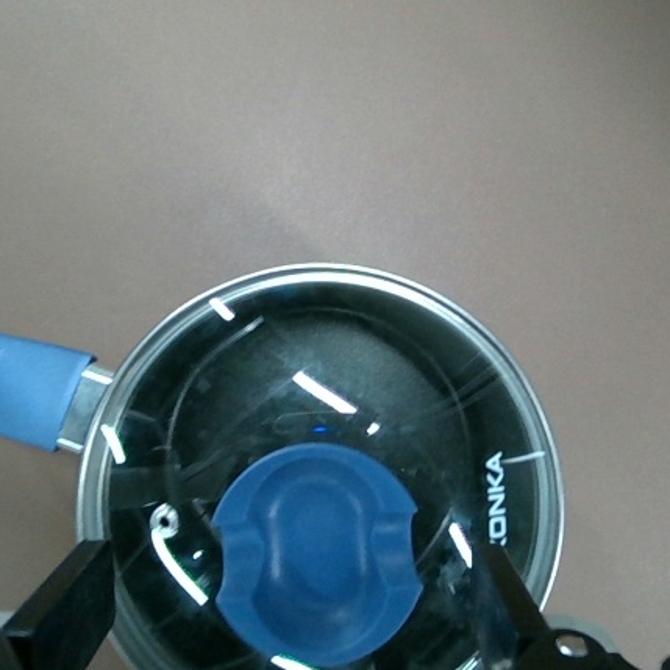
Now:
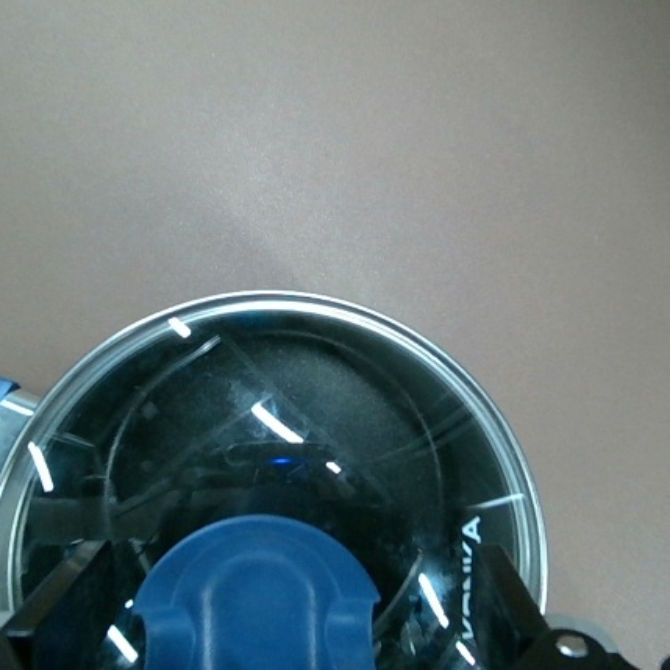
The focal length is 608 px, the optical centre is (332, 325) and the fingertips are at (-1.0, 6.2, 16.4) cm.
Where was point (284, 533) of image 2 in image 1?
[335, 457]
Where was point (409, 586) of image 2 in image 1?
[442, 535]
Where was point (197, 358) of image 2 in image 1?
[242, 337]
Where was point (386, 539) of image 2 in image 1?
[421, 487]
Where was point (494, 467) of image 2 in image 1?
[517, 423]
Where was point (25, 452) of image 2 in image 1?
[106, 416]
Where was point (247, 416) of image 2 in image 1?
[290, 385]
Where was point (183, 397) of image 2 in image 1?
[233, 371]
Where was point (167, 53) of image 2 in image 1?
[204, 64]
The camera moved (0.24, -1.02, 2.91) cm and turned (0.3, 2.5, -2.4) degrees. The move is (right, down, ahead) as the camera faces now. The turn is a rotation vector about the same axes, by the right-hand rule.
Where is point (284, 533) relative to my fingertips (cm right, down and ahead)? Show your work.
Match in image 1: (335, 457)
Lens distortion: small
Corrected for the turn = (335, 457) rotated by (-0.3, -2.5, 2.4) degrees = (303, 460)
Disparity in y = 460 − 533 = -73 px
Pixels from centre = 460 − 325 = 135 px
Depth = (focal length × move down − pixels from centre × move ahead) ÷ disparity = (608 × (-1.02) − 135 × 2.91) ÷ (-73) = (-620.16 − 392.85) ÷ (-73) = -1013.01 ÷ (-73) = 13.9 cm
Right of the camera = (x − centre x) × depth ÷ focal length = (284 − 332) × 13.9 ÷ 608 = -1.1 cm
Down from the camera = (y − centre y) × depth ÷ focal length = (533 − 325) × 13.9 ÷ 608 = 4.8 cm
Offset = (right, down, depth) − fingertips = (-1.1, 4.8, 13.9) − (-1.0, 6.2, 16.4) = (-0.1, -1.4, -2.5) cm
Is that point where the fingertips would close? maybe
